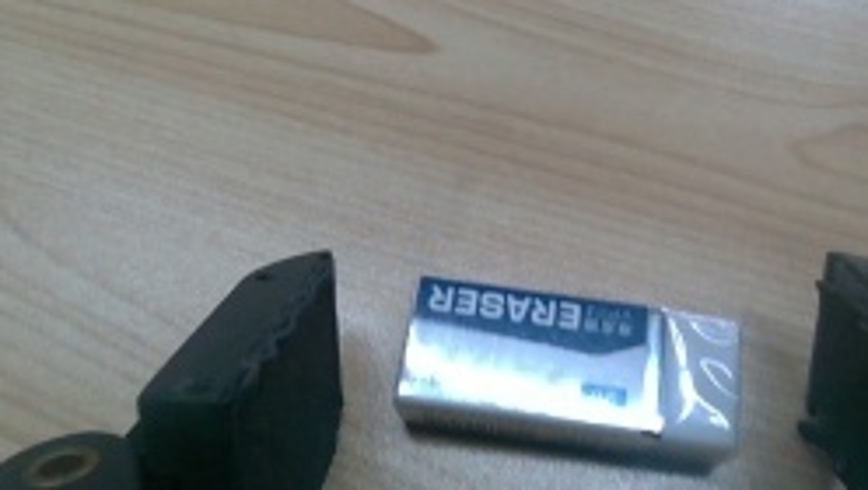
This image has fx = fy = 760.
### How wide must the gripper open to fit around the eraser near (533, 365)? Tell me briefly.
1.8 cm, roughly.

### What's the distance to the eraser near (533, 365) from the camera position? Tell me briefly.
Roughly 9.7 cm from the viewpoint.

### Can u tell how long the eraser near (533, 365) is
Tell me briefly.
Estimated 4.2 cm.

